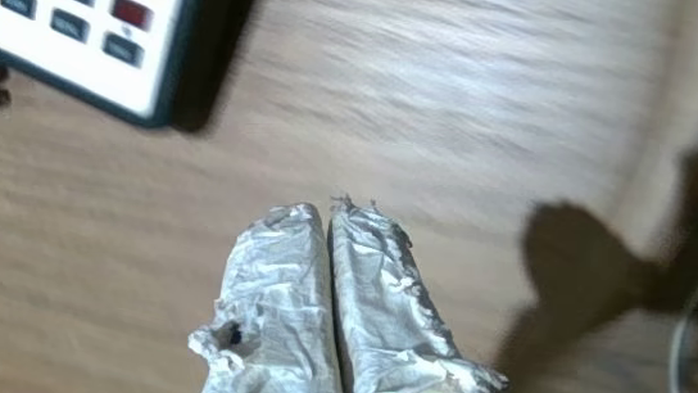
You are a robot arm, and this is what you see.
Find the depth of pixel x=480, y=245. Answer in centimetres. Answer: Its depth is about 28.1 centimetres.
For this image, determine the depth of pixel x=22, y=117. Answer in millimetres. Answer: About 323 millimetres from the camera.
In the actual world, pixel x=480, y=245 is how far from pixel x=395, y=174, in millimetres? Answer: About 37 millimetres, straight-line.
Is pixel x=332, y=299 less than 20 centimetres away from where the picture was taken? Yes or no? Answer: Yes.
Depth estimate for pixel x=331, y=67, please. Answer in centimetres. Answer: Around 29.1 centimetres.
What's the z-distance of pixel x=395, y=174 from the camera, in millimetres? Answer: Depth: 287 millimetres.
